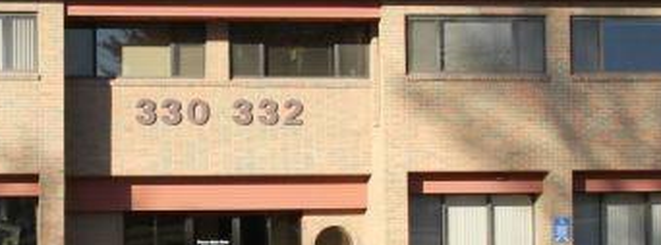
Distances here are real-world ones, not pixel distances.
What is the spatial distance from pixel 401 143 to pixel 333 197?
75.6 inches

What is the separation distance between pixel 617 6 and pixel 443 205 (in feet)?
15.7

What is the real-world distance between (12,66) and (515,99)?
9.00 metres

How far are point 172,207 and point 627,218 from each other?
27.7 feet

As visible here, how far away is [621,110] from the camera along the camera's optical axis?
3511cm

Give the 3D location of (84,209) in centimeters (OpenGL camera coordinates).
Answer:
(-446, -158, -3456)

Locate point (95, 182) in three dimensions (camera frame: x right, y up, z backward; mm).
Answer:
(-4243, -1087, -34525)

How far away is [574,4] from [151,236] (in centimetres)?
879

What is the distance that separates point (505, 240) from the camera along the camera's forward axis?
35602 mm

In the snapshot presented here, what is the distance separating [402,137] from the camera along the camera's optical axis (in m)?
34.3

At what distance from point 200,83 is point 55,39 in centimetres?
287

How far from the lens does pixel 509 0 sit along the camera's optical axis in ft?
114

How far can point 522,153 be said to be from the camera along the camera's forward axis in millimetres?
34792

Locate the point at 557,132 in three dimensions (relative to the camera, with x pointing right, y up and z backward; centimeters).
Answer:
(408, -17, -3489)

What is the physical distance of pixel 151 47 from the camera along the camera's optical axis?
34.7m

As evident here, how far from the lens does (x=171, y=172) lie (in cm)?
3448

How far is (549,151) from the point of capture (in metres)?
34.9

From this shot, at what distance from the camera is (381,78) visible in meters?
34.4
